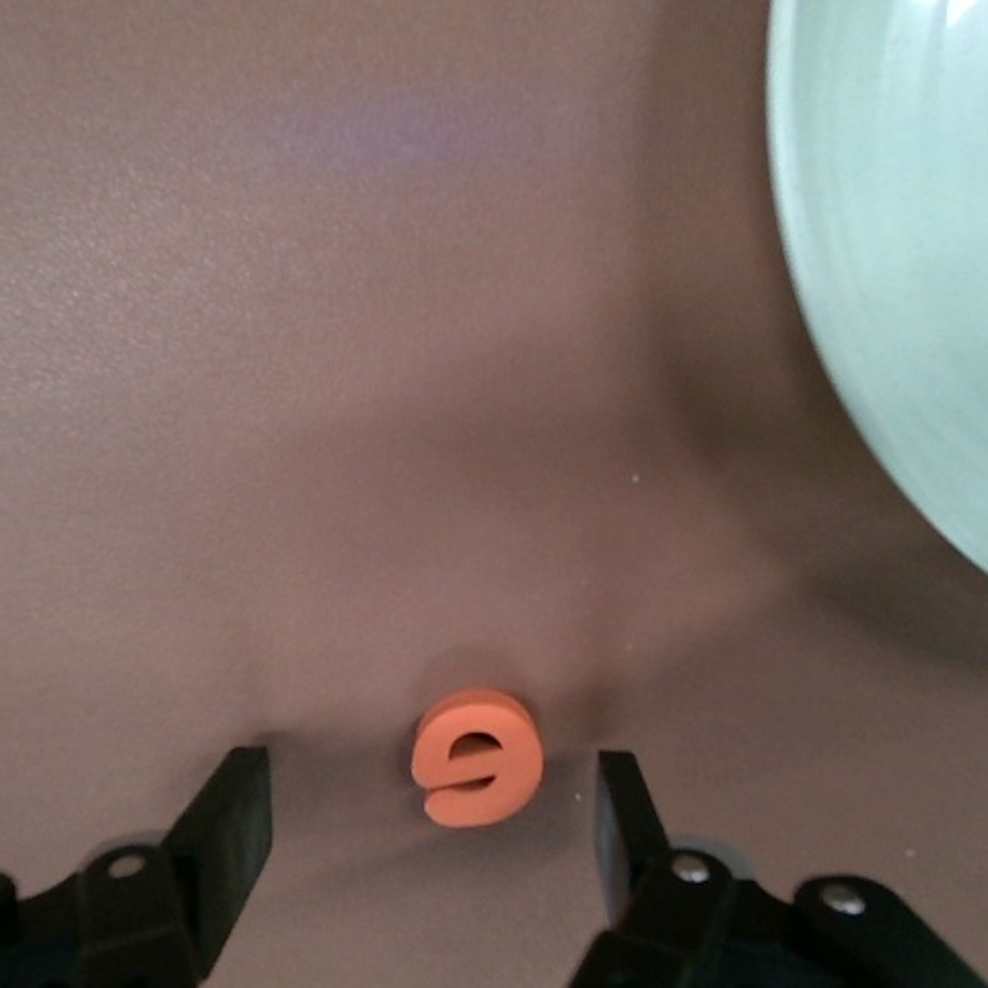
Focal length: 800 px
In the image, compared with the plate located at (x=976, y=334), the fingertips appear lower.
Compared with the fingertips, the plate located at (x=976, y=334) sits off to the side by 10 cm to the right.
